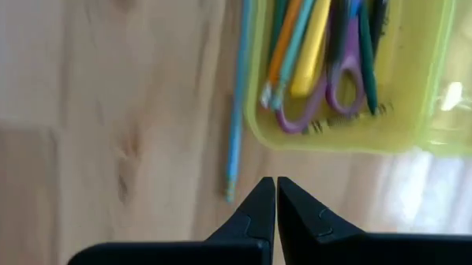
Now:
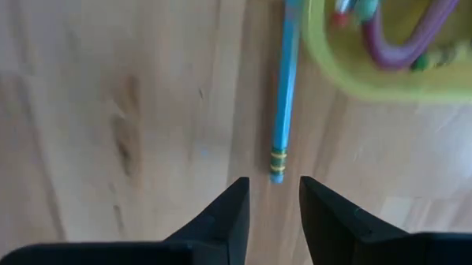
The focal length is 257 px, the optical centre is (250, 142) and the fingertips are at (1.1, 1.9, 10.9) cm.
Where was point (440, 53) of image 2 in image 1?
[314, 125]
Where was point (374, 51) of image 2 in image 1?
[281, 124]
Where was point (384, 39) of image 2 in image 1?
[286, 117]
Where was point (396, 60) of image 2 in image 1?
[293, 128]
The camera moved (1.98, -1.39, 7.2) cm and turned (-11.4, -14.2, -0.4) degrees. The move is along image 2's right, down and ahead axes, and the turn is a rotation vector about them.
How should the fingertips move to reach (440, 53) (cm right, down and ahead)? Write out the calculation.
Same point in image 1: (314, 125)
Lens distortion: small
With the camera's turn undone = (314, 125) rotated by (11.4, 14.2, 0.4) degrees = (392, 68)
Disparity in x = 392 - 440 = -48 px
Pixels from centre = 392 - 250 = 142 px
Depth = (focal length * move right - pixels from centre * move ahead) / disparity = (257 * 1.98 - 142 * 7.2) / (-48) = (508.86 - 1022.4) / (-48) = -513.54 / (-48) = 10.7 cm
Right of the camera = (x - centre x) * depth / focal length = (440 - 250) * 10.7 / 257 = 7.9 cm
Down from the camera = (y - centre y) * depth / focal length = (53 - 142) * 10.7 / 257 = -3.7 cm
Offset = (right, down, depth) - fingertips = (7.9, -3.7, 10.7) - (1.1, 1.9, 10.9) = (6.8, -5.6, -0.2) cm
If I closed now, would that point be between the fingertips? no
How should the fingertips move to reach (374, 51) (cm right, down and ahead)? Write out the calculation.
Same point in image 1: (281, 124)
Lens distortion: small
With the camera's turn undone = (281, 124) rotated by (11.4, 14.2, 0.4) degrees = (352, 68)
Disparity in x = 352 - 374 = -22 px
Pixels from centre = 352 - 250 = 102 px
Depth = (focal length * move right - pixels from centre * move ahead) / disparity = (257 * 1.98 - 102 * 7.2) / (-22) = (508.86 - 734.4) / (-22) = -225.54 / (-22) = 10.3 cm
Right of the camera = (x - centre x) * depth / focal length = (374 - 250) * 10.3 / 257 = 5.0 cm
Down from the camera = (y - centre y) * depth / focal length = (51 - 142) * 10.3 / 257 = -3.6 cm
Offset = (right, down, depth) - fingertips = (5.0, -3.6, 10.3) - (1.1, 1.9, 10.9) = (3.9, -5.5, -0.6) cm
If I closed now, would that point be between the fingertips? no
